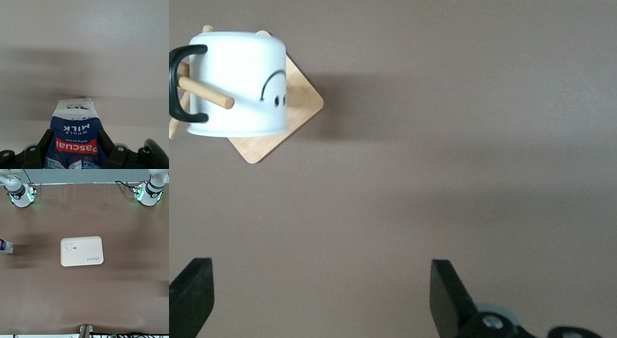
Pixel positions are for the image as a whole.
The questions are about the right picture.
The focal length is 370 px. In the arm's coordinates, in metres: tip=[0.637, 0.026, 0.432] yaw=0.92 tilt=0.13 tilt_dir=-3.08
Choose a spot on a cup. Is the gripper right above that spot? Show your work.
Cup: at (243, 88)
Spot straight below the gripper: (362, 179)
Offset right in the picture ≈ -0.085 m
Offset up in the picture ≈ 0.107 m
Picture right, in the arm's axes = (cos(yaw), sin(yaw)) = (cos(0.92), sin(0.92)) = (0.606, 0.796)
Picture up, in the arm's axes = (-sin(yaw), cos(yaw)) = (-0.796, 0.606)
Move = offset right · picture right + offset up · picture up = -0.085 · (0.606, 0.796) + 0.107 · (-0.796, 0.606) = (-0.137, -0.003) m
Target = tip + move = (0.637, 0.026) + (-0.137, -0.003) = (0.500, 0.023) m
Length of the move = √((-0.137)² + (-0.003)²) = 0.137 m
Lined up (within 0.02 m)? 0.137 ≥ 0.02, so no
